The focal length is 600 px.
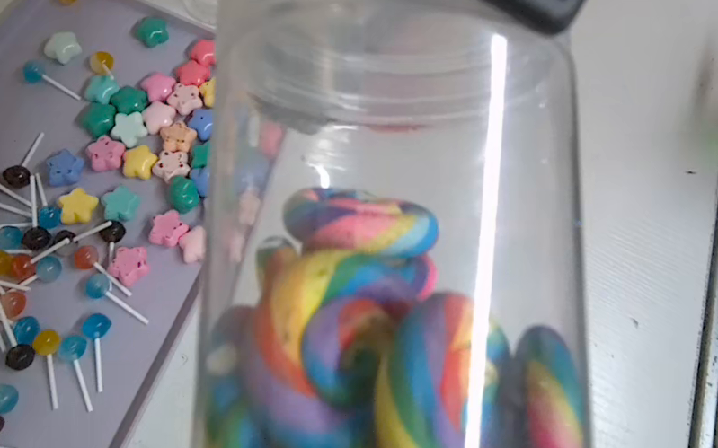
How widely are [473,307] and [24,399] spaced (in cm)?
35.9

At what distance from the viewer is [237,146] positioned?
0.282 feet

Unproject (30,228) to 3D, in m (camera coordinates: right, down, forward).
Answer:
(-0.203, 0.000, 0.389)

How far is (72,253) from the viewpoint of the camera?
1.288 ft

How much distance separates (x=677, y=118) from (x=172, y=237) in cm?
42.2

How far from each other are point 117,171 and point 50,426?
14.9 centimetres

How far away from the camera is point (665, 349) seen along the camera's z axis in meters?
0.428

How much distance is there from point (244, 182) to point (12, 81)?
428mm

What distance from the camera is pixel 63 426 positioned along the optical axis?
1.185ft

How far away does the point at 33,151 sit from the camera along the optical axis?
41.6cm

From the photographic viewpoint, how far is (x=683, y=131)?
0.503m

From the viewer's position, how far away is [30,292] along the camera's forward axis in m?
0.381

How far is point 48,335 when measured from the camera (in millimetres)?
369

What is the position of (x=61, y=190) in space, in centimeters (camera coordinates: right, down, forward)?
(-19.4, -2.3, 40.6)

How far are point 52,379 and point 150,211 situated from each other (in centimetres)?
10.7

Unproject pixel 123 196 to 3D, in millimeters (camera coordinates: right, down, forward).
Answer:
(-153, -19, 404)

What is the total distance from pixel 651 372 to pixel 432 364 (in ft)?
1.325

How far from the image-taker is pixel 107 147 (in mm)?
415
